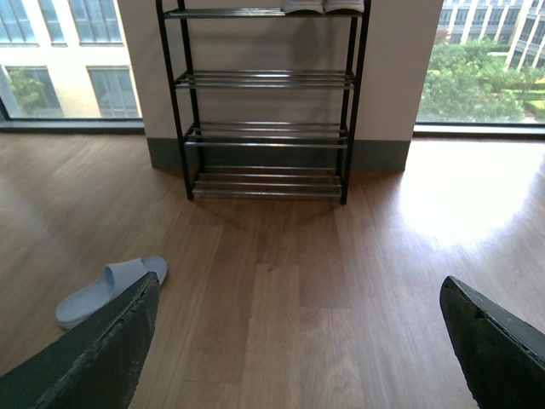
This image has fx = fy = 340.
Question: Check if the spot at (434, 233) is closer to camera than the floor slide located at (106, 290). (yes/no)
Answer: no

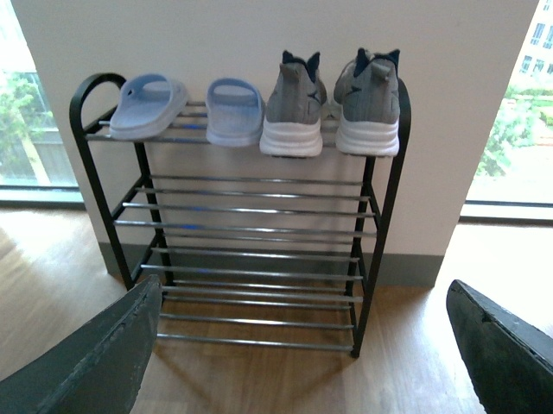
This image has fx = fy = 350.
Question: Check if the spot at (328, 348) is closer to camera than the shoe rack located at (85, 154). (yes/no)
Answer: no

